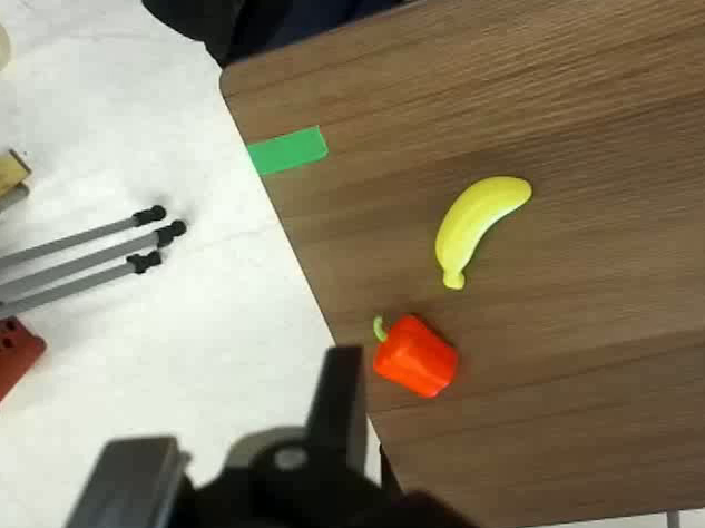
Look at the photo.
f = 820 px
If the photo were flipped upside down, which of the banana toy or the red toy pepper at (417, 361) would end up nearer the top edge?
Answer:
the red toy pepper
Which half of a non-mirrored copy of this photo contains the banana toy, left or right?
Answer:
right
